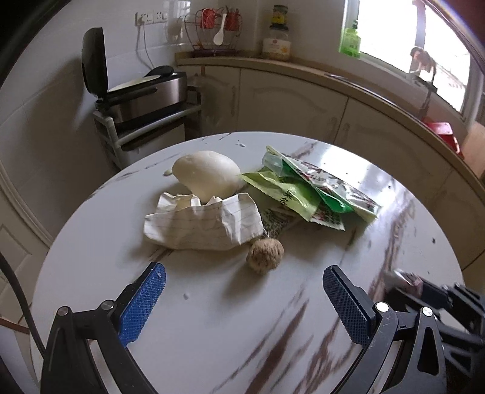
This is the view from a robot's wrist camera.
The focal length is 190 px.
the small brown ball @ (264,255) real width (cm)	2.5
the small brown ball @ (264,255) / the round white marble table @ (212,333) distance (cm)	6.8
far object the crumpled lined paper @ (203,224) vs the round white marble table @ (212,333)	crumpled lined paper
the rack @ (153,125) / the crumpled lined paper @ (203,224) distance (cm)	62.8
